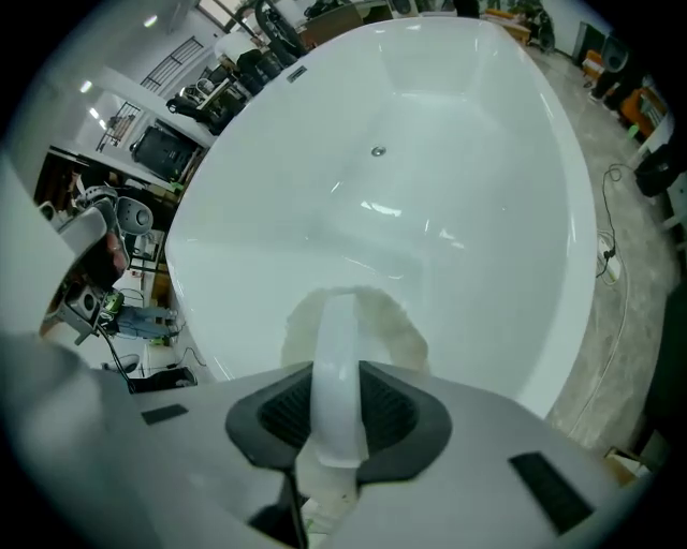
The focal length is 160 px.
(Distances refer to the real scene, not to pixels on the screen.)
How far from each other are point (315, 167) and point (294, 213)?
0.221m

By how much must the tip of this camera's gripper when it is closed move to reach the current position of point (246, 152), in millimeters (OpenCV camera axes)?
(-297, -459, 275)

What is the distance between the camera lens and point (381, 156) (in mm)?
595

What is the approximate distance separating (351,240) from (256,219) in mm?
359

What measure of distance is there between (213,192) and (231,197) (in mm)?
63

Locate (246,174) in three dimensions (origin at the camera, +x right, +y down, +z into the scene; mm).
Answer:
(-315, -350, 420)

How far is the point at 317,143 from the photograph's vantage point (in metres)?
0.550

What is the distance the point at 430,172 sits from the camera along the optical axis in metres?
0.496

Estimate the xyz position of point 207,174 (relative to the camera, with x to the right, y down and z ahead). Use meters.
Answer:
(-0.386, -0.308, 0.328)

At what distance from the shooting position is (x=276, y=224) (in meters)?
0.575

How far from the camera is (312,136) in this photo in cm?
52.0

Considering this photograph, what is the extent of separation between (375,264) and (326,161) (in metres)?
0.518

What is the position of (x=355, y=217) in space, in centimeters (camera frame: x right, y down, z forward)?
(4.5, -25.4, 59.9)

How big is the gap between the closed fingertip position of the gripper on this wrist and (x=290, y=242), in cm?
57.4

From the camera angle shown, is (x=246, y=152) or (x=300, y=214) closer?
(x=246, y=152)

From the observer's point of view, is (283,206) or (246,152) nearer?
(246,152)

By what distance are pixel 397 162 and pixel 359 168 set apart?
0.169 meters

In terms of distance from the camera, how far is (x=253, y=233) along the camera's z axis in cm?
54.0

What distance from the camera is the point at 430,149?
50.2 cm

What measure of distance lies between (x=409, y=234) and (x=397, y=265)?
11.4 cm

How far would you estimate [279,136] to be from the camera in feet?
1.404

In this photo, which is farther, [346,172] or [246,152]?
[346,172]

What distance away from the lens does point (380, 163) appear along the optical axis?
0.592 meters

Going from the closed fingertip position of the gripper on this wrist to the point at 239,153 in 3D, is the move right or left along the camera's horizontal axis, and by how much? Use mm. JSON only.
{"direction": "left", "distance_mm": 311}
